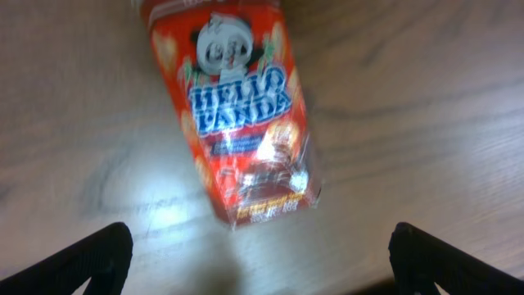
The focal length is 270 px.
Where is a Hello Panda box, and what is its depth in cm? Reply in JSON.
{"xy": [221, 41], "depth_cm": 13.3}
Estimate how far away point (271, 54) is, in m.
0.139
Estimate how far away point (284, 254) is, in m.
0.228
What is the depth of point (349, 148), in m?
0.211
